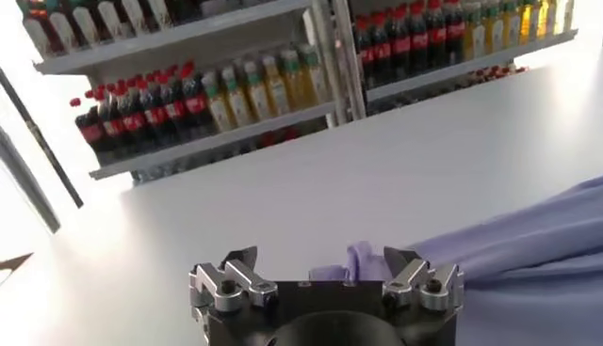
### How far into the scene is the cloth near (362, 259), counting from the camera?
About 0.9 feet from the camera.

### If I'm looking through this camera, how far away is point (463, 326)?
Depth: 0.7 feet.

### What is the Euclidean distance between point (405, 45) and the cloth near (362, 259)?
Roughly 3.4 feet in a straight line.

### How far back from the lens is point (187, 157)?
Roughly 4.3 feet from the viewpoint.

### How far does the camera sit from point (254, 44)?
I'd say 4.4 feet.

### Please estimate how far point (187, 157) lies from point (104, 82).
Looks like 1.6 feet.

